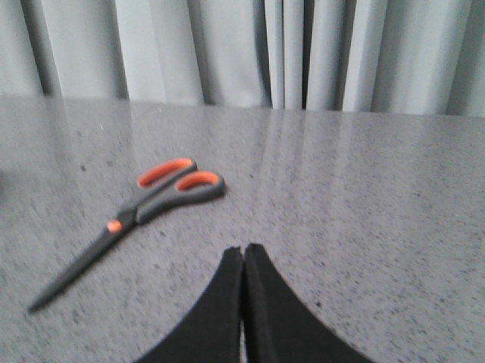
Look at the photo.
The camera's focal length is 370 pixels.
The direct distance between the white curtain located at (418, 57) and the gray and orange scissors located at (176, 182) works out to 45.0 cm.
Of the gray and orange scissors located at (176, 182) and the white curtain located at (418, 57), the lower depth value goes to the gray and orange scissors.
